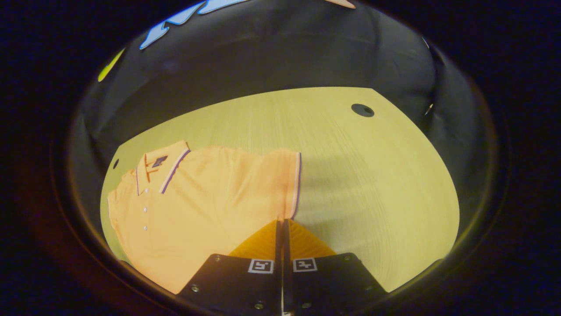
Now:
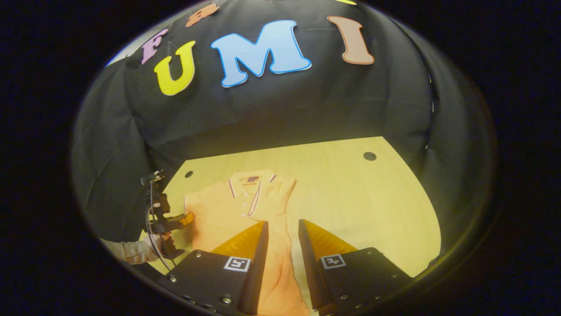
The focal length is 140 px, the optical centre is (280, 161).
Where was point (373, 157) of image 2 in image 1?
[368, 111]
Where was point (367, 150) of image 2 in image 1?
[357, 101]
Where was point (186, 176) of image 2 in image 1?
[114, 168]
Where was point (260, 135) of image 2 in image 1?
[181, 92]
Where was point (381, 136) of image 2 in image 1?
[371, 88]
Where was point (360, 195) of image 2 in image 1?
[360, 192]
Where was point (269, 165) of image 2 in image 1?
[186, 134]
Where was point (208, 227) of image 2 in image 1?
[123, 245]
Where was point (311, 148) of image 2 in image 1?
[257, 99]
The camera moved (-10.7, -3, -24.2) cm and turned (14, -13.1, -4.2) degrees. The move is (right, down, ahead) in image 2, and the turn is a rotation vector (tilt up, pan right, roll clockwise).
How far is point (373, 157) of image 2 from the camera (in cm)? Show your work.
In image 1: (368, 111)
Lens distortion: too large to triangulate
Depth by eye ≈ 47.5 cm
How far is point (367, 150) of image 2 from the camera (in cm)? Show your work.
In image 1: (357, 101)
Lens distortion: too large to triangulate
Depth by eye ≈ 51.7 cm
